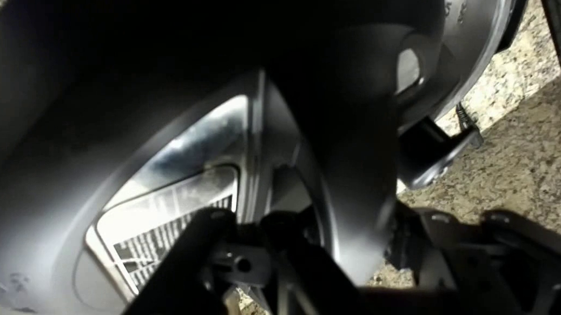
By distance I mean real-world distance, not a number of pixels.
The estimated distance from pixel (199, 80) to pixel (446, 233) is 3.4 inches.
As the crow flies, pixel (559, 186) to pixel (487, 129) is 5.4 inches.
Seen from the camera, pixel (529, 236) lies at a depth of 4.5 inches.
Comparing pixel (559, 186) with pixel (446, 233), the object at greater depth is pixel (559, 186).
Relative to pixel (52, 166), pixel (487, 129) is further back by 20.1 inches.
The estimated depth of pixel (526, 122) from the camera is 23.5 inches.
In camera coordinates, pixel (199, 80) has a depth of 4.4 inches.
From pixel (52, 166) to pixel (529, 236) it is 5.4 inches.
